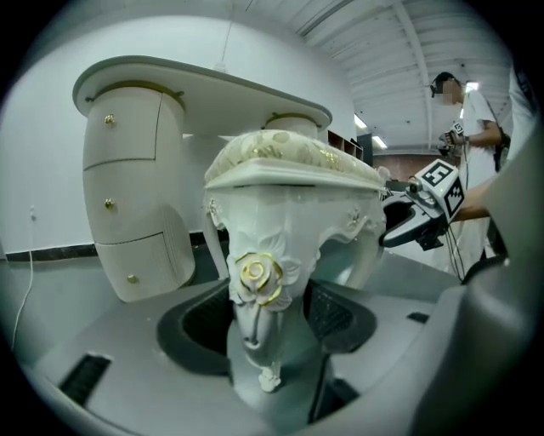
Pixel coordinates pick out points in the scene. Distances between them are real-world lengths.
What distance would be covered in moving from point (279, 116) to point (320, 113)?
0.19 m

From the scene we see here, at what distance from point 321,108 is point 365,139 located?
6.977 ft

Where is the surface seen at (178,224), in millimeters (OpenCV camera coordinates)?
(-335, 22, 400)

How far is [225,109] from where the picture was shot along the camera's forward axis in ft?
1.44

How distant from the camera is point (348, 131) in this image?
4.781ft

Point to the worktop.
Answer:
(196, 86)

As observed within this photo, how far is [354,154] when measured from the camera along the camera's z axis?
4.523 feet

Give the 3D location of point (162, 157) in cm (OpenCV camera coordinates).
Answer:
(-33.8, -19.0, 30.5)

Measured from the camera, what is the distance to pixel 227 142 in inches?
30.75

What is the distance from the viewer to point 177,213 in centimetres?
39.4

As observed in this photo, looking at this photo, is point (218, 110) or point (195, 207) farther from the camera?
point (195, 207)

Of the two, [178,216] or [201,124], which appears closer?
[178,216]

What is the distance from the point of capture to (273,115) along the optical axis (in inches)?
19.87

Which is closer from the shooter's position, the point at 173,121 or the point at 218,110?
the point at 173,121

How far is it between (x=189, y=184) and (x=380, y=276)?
1.19m

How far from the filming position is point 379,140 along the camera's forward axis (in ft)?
11.06

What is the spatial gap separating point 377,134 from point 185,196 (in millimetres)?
6195

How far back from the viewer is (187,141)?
0.65m
